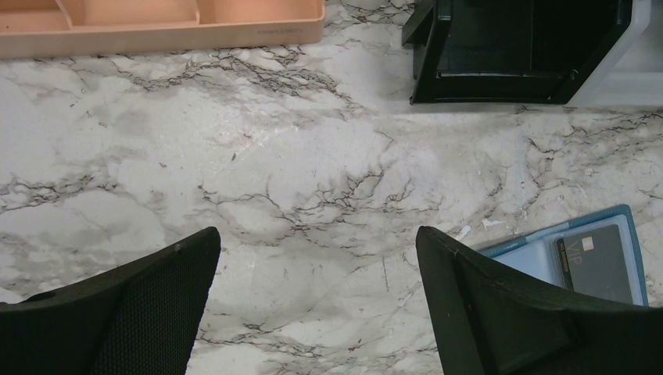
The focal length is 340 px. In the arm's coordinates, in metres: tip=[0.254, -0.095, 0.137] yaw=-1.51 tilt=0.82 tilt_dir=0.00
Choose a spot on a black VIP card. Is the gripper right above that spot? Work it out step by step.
Black VIP card: pixel (590, 250)
Spot straight below the gripper: (313, 206)
Error right in the picture ≈ 0.235 m
Error up in the picture ≈ -0.039 m
Picture right, in the arm's axes = (cos(yaw), sin(yaw)) = (cos(-1.51), sin(-1.51)) = (0.061, -0.998)
Picture up, in the arm's axes = (-sin(yaw), cos(yaw)) = (0.998, 0.061)
Move = error right × picture right + error up × picture up = 0.235 × (0.061, -0.998) + (-0.039) × (0.998, 0.061) = (-0.025, -0.237) m
New position = tip + move = (0.254, -0.095) + (-0.025, -0.237) = (0.229, -0.332) m
Length of the move = √((-0.025)² + (-0.237)²) = 0.238 m
Lined up (within 0.02 m)? 0.238 ≥ 0.02, so no
